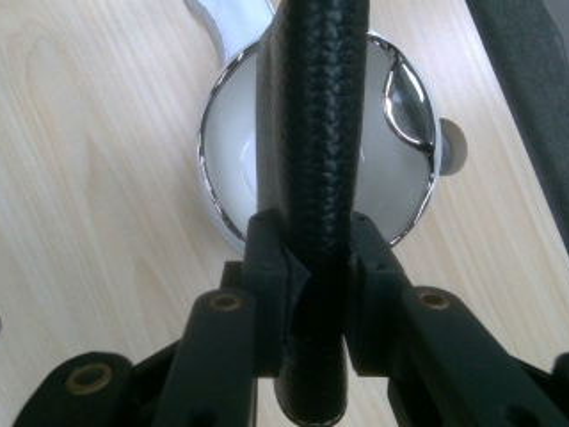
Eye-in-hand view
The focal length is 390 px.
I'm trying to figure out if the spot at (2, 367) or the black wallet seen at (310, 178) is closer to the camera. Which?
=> black wallet seen at (310, 178)
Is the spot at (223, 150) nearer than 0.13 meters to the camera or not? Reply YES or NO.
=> NO
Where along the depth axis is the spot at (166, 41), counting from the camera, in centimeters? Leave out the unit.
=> 26.6
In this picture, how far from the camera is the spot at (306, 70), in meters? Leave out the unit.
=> 0.076
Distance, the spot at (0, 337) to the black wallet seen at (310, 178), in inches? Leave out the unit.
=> 9.5
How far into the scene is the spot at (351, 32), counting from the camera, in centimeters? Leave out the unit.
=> 7.5
